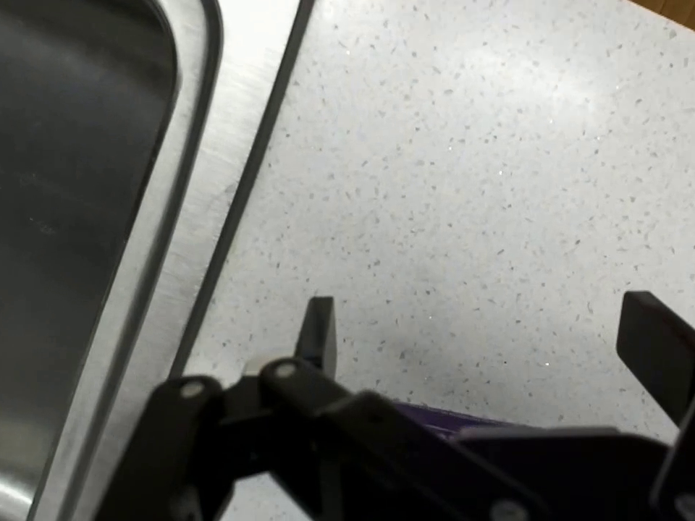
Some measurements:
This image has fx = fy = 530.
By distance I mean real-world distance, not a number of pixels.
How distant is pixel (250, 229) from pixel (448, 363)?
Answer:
0.128 meters
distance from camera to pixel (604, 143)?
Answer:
0.259 meters from the camera.
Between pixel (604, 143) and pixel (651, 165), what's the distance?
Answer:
~0.027 meters
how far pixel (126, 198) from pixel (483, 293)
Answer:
My estimate is 0.277 meters.
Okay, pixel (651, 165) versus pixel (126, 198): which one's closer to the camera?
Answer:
Pixel (651, 165) is closer.
